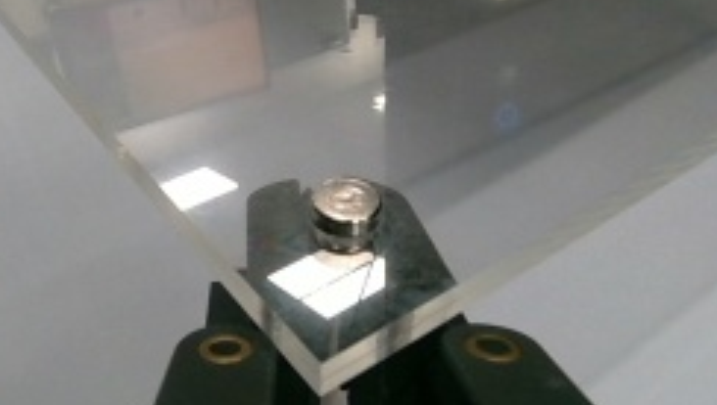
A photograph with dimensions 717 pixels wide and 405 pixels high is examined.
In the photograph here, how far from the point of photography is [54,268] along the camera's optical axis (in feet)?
0.433

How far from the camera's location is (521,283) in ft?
0.519

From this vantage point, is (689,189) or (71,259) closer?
(71,259)

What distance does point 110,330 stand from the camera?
0.127 m

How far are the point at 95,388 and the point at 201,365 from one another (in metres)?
0.064

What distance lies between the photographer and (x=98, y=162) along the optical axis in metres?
0.152

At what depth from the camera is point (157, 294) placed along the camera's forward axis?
134 millimetres

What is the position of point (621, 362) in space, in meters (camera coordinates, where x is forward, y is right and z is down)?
(0.151, 0.057, 0.035)

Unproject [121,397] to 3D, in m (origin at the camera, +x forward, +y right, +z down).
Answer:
(0.118, -0.046, 0.038)

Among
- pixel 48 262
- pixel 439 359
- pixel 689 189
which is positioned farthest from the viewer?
pixel 689 189

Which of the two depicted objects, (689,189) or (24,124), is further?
(689,189)

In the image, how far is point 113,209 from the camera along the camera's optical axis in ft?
0.476

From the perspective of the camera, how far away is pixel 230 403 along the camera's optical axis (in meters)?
0.062

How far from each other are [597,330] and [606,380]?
12mm

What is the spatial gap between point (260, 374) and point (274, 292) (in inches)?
0.57

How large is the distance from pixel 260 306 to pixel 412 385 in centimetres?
2.1

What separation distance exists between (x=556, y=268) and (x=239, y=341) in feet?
0.358

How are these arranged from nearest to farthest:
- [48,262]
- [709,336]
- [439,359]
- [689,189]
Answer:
[439,359]
[48,262]
[709,336]
[689,189]

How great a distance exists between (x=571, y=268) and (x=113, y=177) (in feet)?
0.375

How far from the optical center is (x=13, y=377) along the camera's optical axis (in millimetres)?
116

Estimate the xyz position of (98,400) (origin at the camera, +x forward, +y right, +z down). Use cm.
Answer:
(11.7, -5.0, 3.9)

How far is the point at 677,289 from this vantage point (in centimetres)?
16.8
